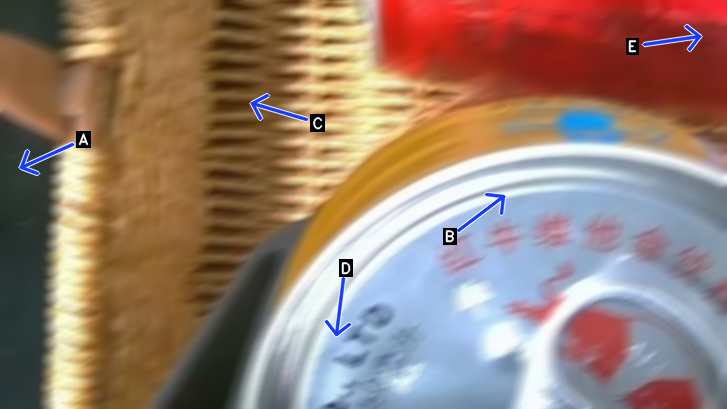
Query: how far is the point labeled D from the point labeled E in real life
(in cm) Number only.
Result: 12.6
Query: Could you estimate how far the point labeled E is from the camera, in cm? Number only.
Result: 15.9
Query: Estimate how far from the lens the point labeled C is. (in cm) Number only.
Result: 22.0
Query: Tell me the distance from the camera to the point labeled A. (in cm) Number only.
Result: 23.0
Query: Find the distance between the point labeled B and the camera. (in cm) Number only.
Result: 7.2
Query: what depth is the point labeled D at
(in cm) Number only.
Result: 7.4
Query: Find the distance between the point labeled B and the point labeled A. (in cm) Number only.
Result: 19.5
